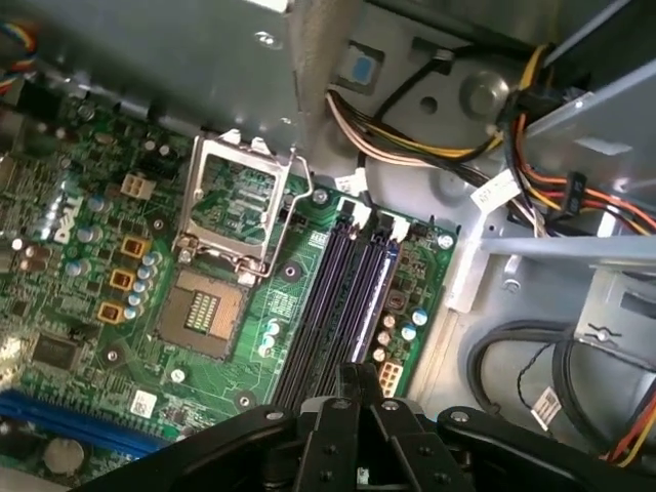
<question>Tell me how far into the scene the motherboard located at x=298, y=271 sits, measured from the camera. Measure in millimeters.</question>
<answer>218</answer>
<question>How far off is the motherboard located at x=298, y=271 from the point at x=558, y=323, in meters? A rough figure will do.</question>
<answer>0.15</answer>
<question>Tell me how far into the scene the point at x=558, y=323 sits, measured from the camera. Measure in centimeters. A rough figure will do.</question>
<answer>23</answer>
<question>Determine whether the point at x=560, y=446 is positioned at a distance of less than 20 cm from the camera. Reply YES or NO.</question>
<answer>YES.</answer>
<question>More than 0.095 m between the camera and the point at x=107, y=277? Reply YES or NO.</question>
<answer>YES.</answer>
